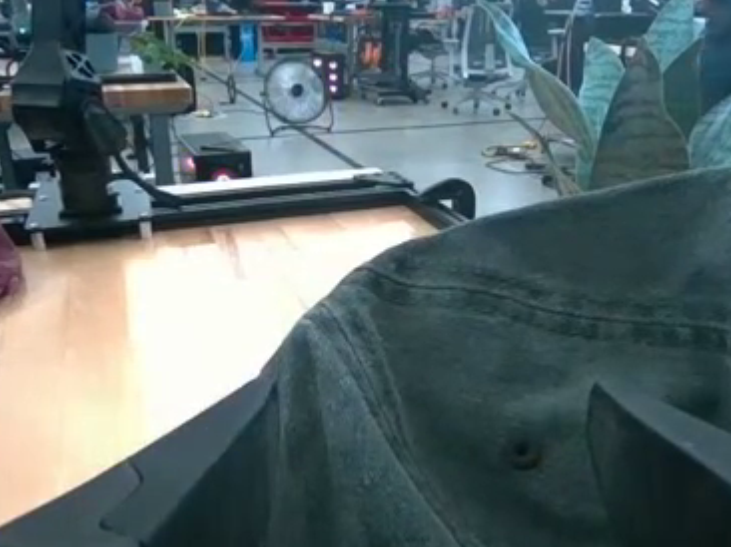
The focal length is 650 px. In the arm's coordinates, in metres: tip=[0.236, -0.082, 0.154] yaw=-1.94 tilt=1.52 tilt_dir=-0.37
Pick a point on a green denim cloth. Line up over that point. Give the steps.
Green denim cloth: at (610, 336)
Spot straight below the gripper: below the image
Offset right in the image ≈ 0.052 m
Offset up in the image ≈ 0.058 m
Image right, in the arm's axes = (cos(yaw), sin(yaw)) = (cos(-1.94), sin(-1.94)) = (-0.361, -0.933)
Image up, in the arm's axes = (-sin(yaw), cos(yaw)) = (0.933, -0.361)
Move = offset right * image right + offset up * image up = 0.052 * (-0.361, -0.933) + 0.058 * (0.933, -0.361) = (0.035, -0.069) m
Target = tip + move = (0.236, -0.082) + (0.035, -0.069) = (0.271, -0.151) m
Length of the move = sqrt(0.035^2 + (-0.069)^2) = 0.077 m
Lined up before moving (within 0.02 m)? 0.077 >= 0.02, so no
